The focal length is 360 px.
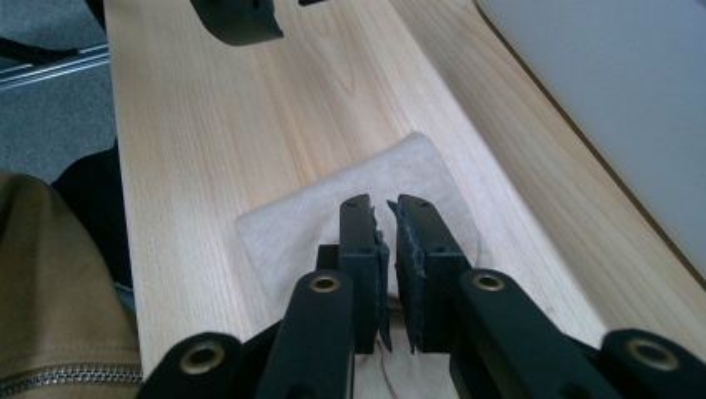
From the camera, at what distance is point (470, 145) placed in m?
0.179

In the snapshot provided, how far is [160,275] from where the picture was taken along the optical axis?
0.157 meters

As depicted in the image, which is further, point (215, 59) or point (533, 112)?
point (215, 59)

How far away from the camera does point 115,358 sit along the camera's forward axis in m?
0.164

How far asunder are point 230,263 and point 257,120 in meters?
0.078

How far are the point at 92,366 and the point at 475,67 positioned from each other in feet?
0.792

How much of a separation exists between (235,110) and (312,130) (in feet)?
0.147

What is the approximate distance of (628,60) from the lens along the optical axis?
137 millimetres

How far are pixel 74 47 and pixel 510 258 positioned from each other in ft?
4.791

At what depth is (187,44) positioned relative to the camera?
0.219m

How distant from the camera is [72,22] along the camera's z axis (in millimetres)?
1192

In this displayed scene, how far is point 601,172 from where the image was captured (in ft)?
0.557

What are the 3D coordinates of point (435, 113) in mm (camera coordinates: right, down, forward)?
(44, -45, 189)

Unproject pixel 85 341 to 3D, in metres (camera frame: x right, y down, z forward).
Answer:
(-0.123, 0.066, 0.167)

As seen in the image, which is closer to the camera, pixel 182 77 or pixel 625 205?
pixel 625 205

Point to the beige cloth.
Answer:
[333,220]

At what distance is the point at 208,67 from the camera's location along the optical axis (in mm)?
210

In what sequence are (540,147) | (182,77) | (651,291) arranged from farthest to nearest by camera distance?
(182,77)
(540,147)
(651,291)
